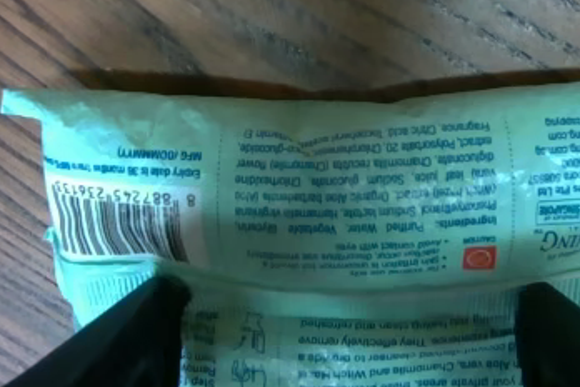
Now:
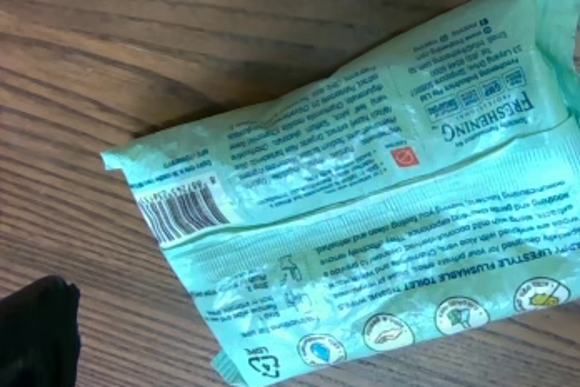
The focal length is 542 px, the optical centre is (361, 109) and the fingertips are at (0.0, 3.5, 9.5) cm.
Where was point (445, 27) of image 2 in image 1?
out of view
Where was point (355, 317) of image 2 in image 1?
out of view
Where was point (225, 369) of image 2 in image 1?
out of view
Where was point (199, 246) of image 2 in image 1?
[125, 270]
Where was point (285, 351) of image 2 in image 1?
out of view
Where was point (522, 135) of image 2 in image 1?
out of view
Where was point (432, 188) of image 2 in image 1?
[488, 299]
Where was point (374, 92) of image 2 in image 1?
[479, 161]
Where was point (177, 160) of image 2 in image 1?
[144, 153]
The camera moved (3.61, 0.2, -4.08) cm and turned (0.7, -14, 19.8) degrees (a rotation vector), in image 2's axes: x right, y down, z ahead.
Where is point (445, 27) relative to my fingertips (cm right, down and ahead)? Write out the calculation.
In image 1: out of view, so can't triangulate
Depth: about 11.7 cm
Right of the camera = (x - centre x) * depth / focal length = (445 - 361) * 11.7 / 542 = 1.8 cm
Down from the camera = (y - centre y) * depth / focal length = (27 - 109) * 11.7 / 542 = -1.8 cm
Offset = (right, down, depth) - fingertips = (1.8, -1.8, 11.7) - (0.0, 3.5, 9.5) = (1.8, -5.3, 2.2) cm
Is that point where the fingertips would close? no
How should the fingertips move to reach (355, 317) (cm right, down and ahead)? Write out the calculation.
In image 1: out of view, so can't triangulate
Depth: about 13.4 cm
Right of the camera = (x - centre x) * depth / focal length = (355 - 361) * 13.4 / 542 = -0.1 cm
Down from the camera = (y - centre y) * depth / focal length = (317 - 109) * 13.4 / 542 = 5.1 cm
Offset = (right, down, depth) - fingertips = (-0.1, 5.1, 13.4) - (0.0, 3.5, 9.5) = (-0.1, 1.6, 3.9) cm
Is that point where the fingertips would close? no
